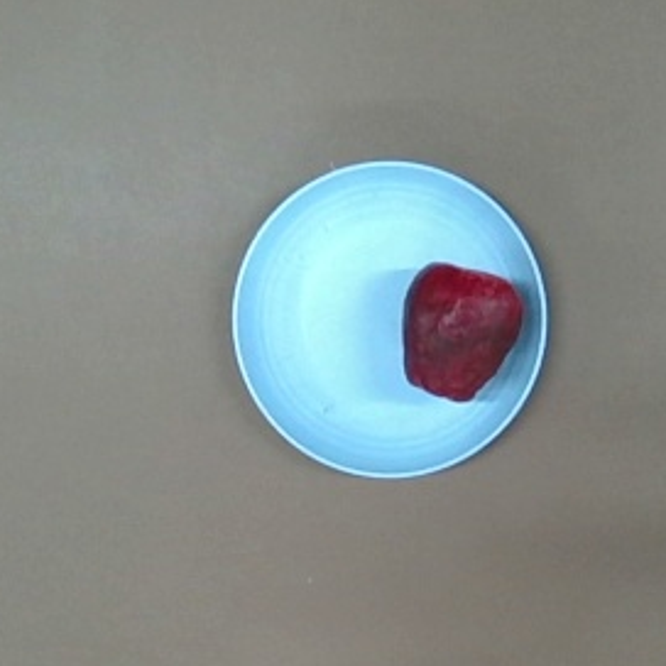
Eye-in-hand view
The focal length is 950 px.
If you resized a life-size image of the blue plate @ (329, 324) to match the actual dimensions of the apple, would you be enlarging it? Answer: no
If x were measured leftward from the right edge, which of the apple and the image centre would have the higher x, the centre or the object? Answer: the centre
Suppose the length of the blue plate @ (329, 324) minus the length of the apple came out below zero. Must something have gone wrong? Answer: yes
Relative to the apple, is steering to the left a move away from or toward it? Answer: away from
